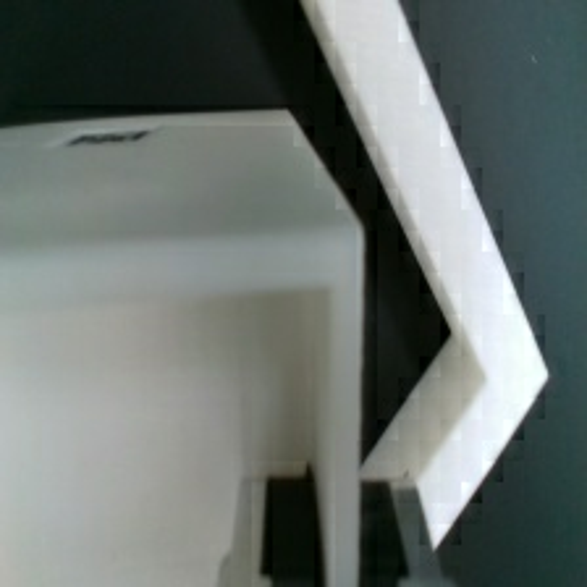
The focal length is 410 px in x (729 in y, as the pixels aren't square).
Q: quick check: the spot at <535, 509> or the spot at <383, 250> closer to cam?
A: The spot at <383, 250>, it seems.
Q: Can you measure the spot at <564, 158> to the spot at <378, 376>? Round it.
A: 0.10 m or so.
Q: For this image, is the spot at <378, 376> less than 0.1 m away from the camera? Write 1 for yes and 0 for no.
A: 0
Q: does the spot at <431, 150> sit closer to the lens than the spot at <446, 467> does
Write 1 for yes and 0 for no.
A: 1
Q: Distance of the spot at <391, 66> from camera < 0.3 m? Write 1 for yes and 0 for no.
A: 1
